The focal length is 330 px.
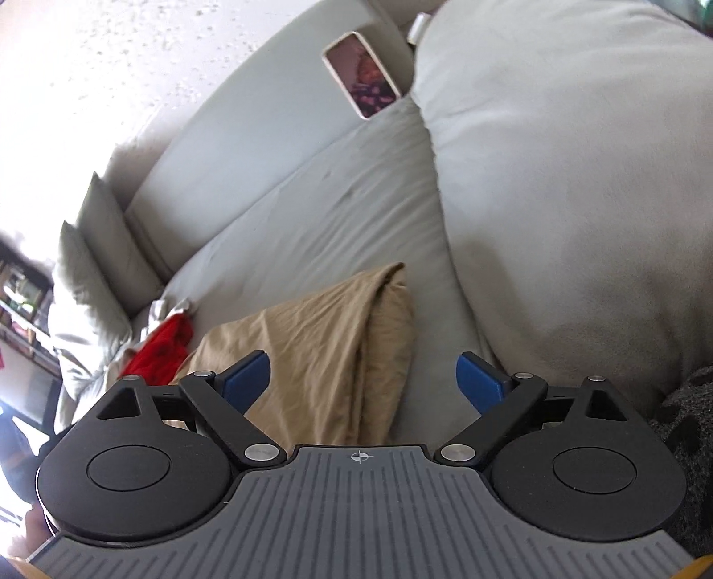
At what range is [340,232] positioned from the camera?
372 millimetres

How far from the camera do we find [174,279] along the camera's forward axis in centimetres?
78.6

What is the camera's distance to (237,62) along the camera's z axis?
60.9 cm

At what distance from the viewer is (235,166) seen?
67.2 cm

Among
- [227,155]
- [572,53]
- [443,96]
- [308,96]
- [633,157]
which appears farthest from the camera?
[227,155]

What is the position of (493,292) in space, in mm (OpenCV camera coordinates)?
(79, 4, 194)

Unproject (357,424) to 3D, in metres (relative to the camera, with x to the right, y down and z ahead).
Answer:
(-0.004, 0.075, 0.168)

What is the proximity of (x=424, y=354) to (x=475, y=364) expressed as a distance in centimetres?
10.4

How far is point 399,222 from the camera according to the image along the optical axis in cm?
31.7

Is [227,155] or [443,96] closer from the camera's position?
[443,96]

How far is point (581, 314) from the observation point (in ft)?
0.442

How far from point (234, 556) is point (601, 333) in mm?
159

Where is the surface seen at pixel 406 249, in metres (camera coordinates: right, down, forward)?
(0.036, -0.033, 0.287)

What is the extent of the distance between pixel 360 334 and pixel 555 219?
13.0 centimetres

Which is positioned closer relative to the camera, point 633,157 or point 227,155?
point 633,157

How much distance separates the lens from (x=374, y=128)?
480mm

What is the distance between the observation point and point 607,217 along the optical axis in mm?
128

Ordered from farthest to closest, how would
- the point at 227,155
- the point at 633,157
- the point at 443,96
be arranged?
the point at 227,155
the point at 443,96
the point at 633,157

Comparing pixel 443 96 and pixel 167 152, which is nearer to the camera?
pixel 443 96

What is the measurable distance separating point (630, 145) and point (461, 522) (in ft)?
0.597

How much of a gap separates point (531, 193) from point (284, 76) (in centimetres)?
57.0

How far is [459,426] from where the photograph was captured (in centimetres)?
17.1

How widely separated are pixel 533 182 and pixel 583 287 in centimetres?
7.6
